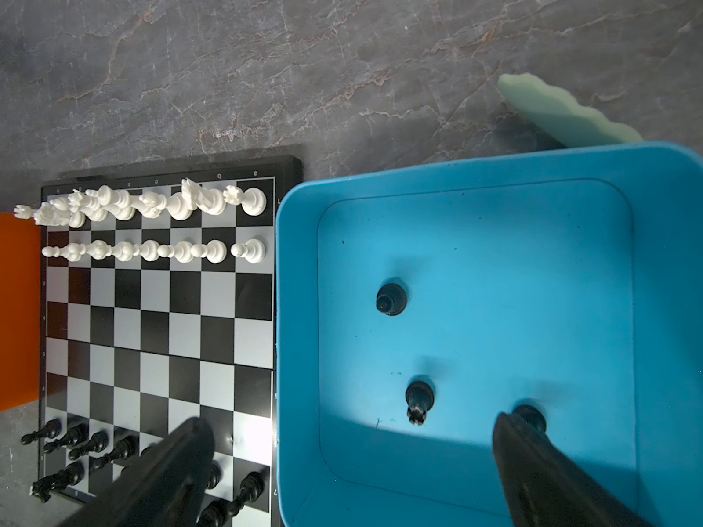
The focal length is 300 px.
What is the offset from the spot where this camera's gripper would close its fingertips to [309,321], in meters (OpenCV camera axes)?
(-0.027, -0.014, 0.101)

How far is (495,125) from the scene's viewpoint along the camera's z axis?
0.179 m

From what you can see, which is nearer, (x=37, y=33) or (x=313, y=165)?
(x=313, y=165)

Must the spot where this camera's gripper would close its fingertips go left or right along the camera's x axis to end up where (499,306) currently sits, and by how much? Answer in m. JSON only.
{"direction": "right", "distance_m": 0.089}

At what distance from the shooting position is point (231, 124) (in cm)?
23.8

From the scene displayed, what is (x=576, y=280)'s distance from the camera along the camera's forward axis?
0.537 feet

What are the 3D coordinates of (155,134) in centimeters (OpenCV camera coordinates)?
(-17.6, -10.8, 26.3)

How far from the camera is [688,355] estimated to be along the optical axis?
117mm

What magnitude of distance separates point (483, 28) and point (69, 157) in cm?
38.9

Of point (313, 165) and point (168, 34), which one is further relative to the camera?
point (168, 34)

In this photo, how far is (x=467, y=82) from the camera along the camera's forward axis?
0.183 metres

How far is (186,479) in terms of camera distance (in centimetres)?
8.1

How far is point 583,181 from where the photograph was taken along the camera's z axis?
162mm

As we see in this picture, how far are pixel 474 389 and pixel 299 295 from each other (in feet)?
0.391

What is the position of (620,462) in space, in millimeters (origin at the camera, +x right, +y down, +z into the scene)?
(143, 99, 158)

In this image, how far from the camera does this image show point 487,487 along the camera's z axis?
17.8 cm

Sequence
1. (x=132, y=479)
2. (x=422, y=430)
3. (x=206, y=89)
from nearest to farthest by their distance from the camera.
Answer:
(x=132, y=479)
(x=422, y=430)
(x=206, y=89)

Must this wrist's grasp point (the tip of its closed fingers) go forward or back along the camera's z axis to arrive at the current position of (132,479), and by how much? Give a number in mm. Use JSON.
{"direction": "back", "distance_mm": 27}

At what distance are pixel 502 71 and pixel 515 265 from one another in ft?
0.359

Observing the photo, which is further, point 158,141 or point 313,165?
point 158,141

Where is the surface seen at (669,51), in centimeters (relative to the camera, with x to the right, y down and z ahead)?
(16.5, -10.3, 15.3)

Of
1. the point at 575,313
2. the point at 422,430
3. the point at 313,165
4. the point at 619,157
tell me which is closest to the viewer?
the point at 619,157

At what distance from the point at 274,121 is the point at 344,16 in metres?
0.084

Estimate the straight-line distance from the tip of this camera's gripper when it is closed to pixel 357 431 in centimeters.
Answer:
12.2

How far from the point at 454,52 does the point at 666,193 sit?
0.133 metres

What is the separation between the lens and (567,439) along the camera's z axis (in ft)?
0.543

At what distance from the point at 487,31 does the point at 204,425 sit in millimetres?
237
